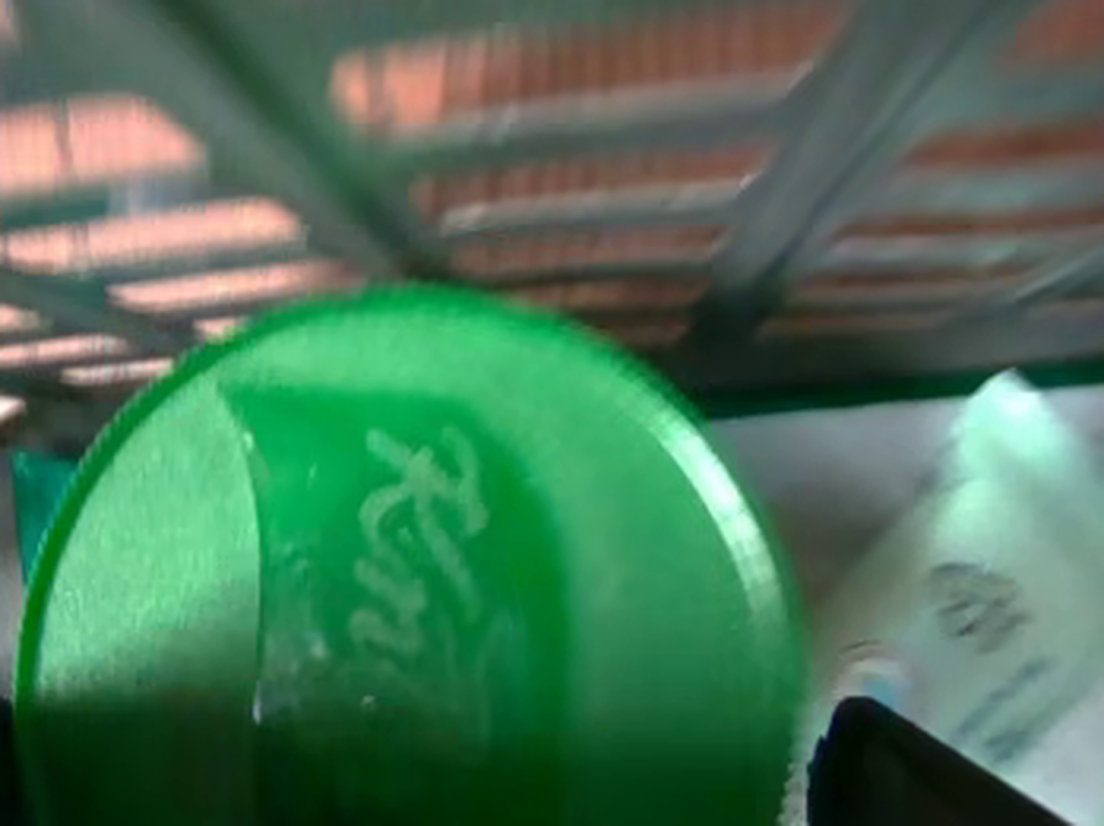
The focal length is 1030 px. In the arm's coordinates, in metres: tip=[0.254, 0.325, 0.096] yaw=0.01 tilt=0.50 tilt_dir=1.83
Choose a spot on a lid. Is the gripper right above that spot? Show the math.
Lid: pixel (412, 669)
Going straight down, the gripper lands at: (406, 753)
Error right in the image ≈ 0.003 m
Error up in the image ≈ 0.011 m
Image right, in the arm's axes = (cos(yaw), sin(yaw)) = (cos(0.01), sin(0.01)) = (1.000, 0.010)
Image up, in the arm's axes = (-sin(yaw), cos(yaw)) = (-0.010, 1.000)
Move = error right × image right + error up × image up = 0.003 × (1.000, 0.010) + 0.011 × (-0.010, 1.000) = (0.003, 0.011) m
Goal = tip + move = (0.254, 0.325) + (0.003, 0.011) = (0.257, 0.336) m
Distance to move = √(0.003² + 0.011²) = 0.011 m
Lined up (within 0.02 m)? 0.011 < 0.02, so yes
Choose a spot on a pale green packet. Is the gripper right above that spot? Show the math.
Pale green packet: pixel (1029, 621)
Going straight down, the gripper lands at: (406, 753)
Error right in the image ≈ 0.077 m
Error up in the image ≈ 0.004 m
Image right, in the arm's axes = (cos(yaw), sin(yaw)) = (cos(0.01), sin(0.01)) = (1.000, 0.010)
Image up, in the arm's axes = (-sin(yaw), cos(yaw)) = (-0.010, 1.000)
Move = error right × image right + error up × image up = 0.077 × (1.000, 0.010) + 0.004 × (-0.010, 1.000) = (0.077, 0.005) m
Goal = tip + move = (0.254, 0.325) + (0.077, 0.005) = (0.331, 0.330) m
Distance to move = √(0.077² + 0.005²) = 0.077 m
Lined up (within 0.02 m)? 0.077 ≥ 0.02, so no
